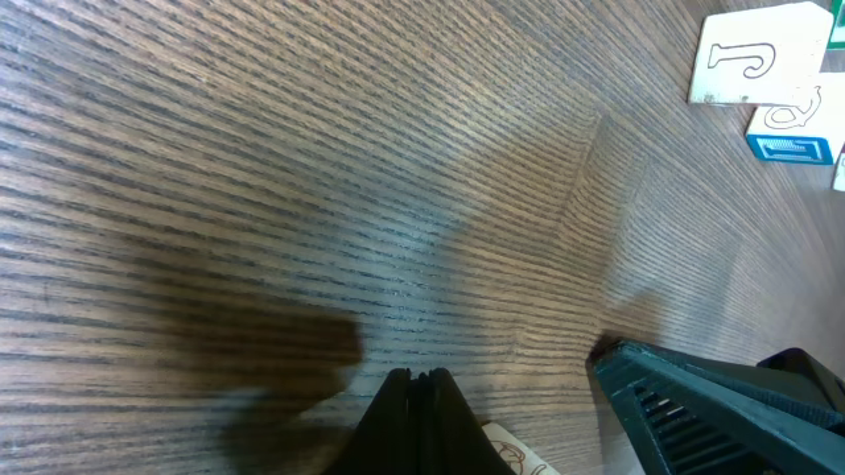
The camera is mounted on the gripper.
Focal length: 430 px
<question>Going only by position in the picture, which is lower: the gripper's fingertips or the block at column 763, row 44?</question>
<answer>the gripper's fingertips</answer>
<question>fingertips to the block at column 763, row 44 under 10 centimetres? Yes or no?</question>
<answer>no</answer>
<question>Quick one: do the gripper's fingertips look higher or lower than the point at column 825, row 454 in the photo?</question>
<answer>higher</answer>
